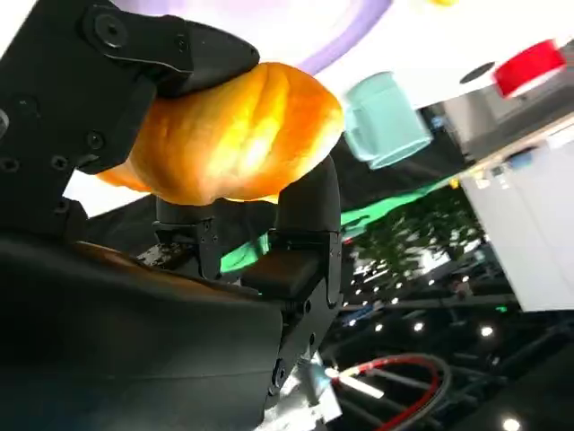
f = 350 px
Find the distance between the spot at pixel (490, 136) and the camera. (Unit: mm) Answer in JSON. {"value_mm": 2010}
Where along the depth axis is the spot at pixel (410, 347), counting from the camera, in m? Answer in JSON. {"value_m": 5.405}
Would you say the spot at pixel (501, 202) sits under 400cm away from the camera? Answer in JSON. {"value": true}
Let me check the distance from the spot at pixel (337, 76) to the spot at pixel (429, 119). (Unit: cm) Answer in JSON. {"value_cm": 73.5}
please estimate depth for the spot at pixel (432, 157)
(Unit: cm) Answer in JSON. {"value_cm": 101.5}
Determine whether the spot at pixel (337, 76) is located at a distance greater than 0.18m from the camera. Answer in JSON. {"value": true}
